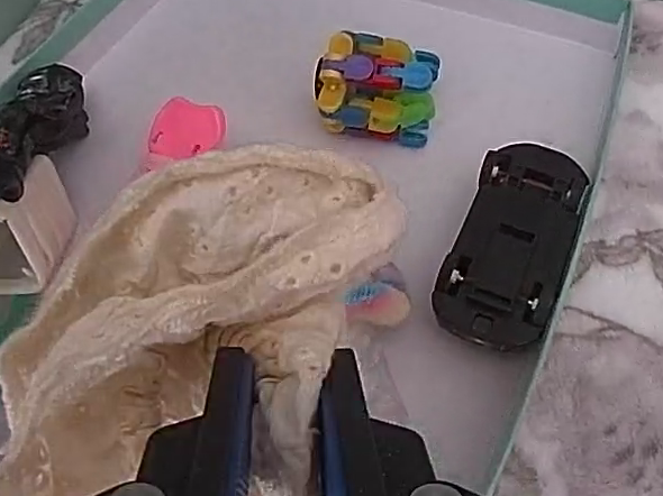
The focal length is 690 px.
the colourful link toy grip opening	4.2 centimetres
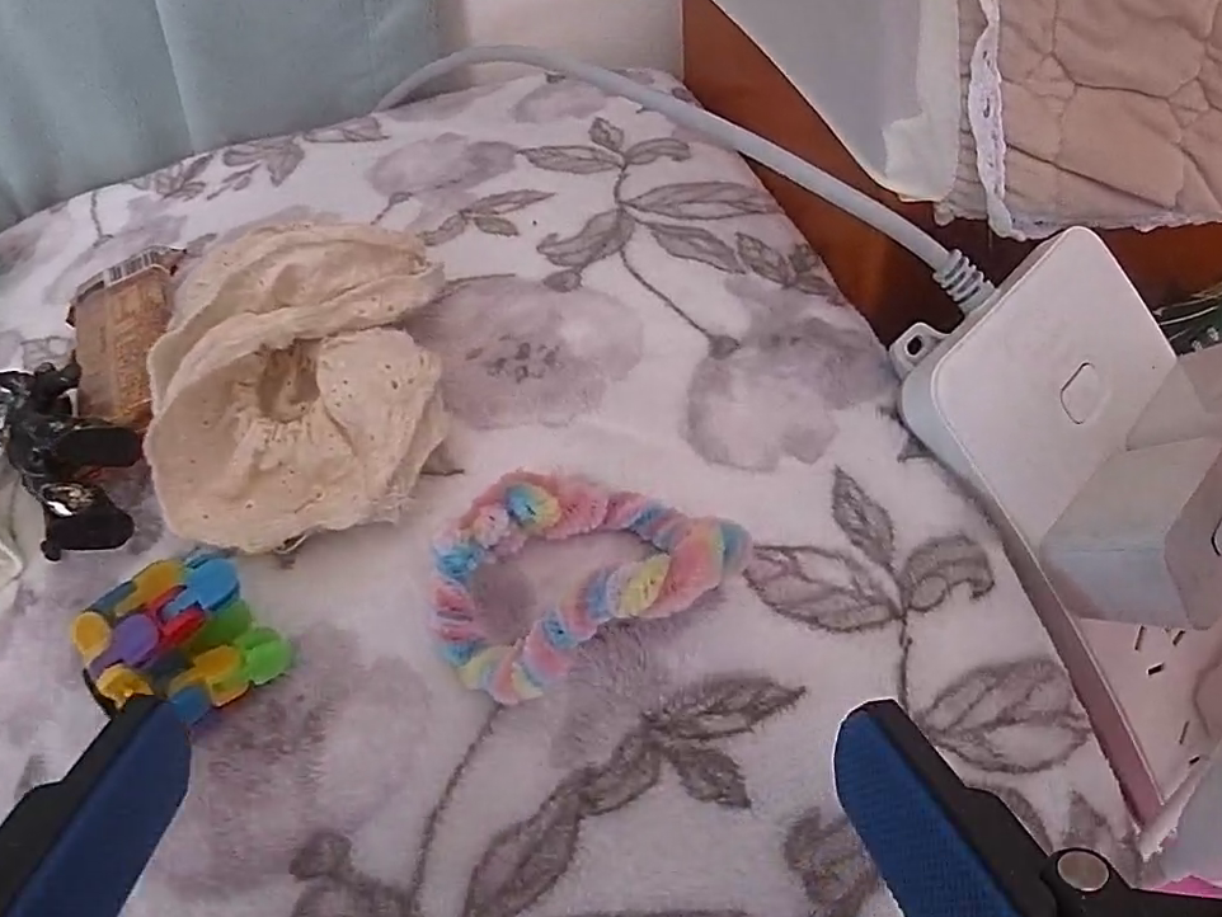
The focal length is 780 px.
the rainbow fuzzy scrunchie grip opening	6.0 centimetres
